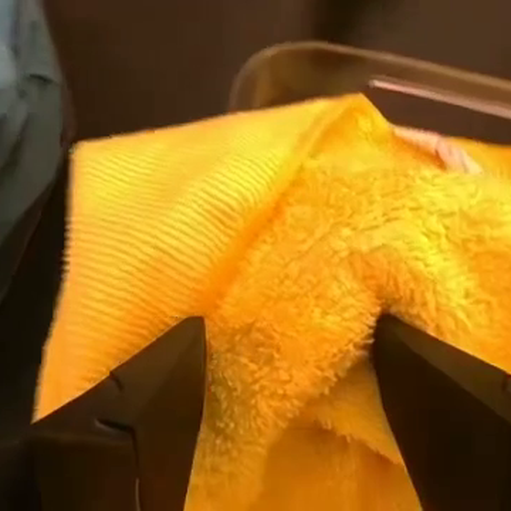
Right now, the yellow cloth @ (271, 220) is 1.1 inches from the gripper tips.
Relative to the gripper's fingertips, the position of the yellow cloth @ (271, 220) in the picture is higher.
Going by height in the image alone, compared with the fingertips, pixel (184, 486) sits lower.
